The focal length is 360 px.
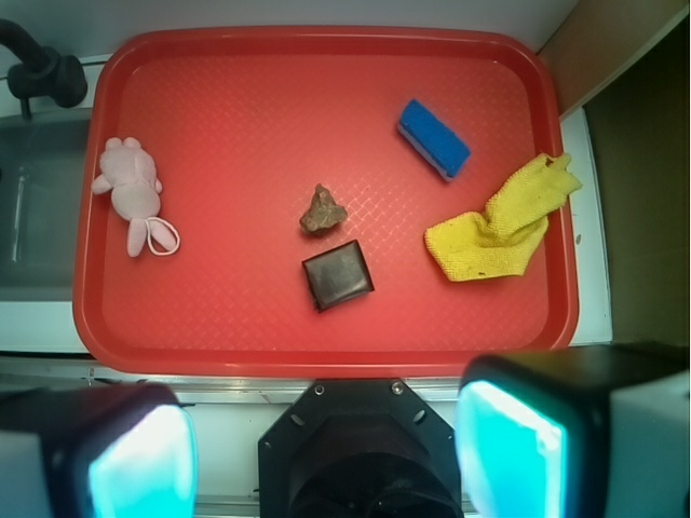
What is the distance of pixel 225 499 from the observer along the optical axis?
0.882 feet

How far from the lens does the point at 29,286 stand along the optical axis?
286mm

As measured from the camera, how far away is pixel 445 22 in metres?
0.298

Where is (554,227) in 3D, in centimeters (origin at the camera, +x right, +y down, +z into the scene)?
(18.8, -3.1, 28.7)

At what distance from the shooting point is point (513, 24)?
293mm

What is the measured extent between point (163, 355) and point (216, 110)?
20.8cm

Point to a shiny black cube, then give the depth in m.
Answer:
(338, 275), 0.273 m

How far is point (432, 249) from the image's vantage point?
0.937 feet

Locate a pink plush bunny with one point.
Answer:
(131, 190)

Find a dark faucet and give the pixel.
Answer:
(42, 72)

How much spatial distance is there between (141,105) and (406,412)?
332 millimetres

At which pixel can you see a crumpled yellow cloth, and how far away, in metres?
(499,220), 0.278 metres

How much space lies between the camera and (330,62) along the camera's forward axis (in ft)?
1.012

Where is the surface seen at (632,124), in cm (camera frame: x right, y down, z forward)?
(24.6, -11.3, 26.3)

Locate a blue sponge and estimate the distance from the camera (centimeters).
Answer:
[434,138], 28.7 centimeters

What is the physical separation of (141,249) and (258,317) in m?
0.112

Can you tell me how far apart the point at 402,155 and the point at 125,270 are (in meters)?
0.249

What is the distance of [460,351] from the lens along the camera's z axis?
28.3 cm

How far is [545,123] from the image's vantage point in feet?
0.972

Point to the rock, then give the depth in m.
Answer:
[323, 209], 0.267 m
